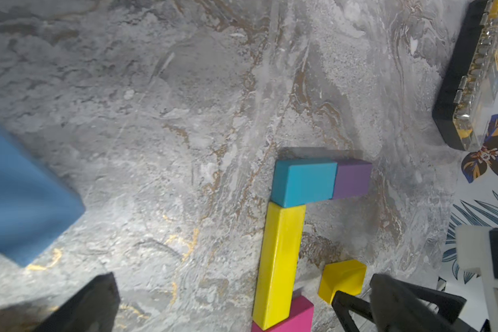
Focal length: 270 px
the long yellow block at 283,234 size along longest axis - 8.8 cm
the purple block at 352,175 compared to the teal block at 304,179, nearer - the teal block
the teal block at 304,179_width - 3.3 cm
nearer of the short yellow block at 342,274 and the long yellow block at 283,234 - the long yellow block
